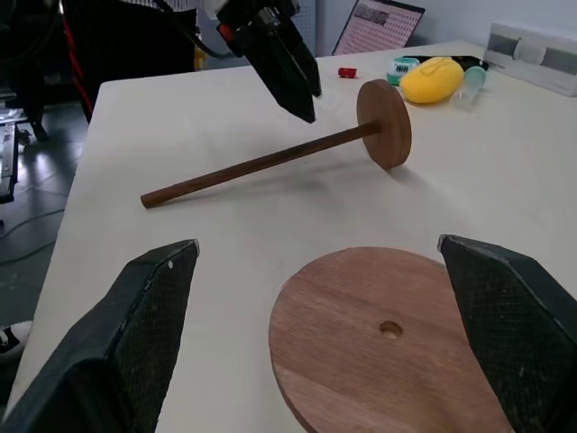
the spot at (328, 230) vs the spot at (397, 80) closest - The spot at (328, 230)
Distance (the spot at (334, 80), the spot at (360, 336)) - 48 cm
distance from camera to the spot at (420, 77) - 48 cm
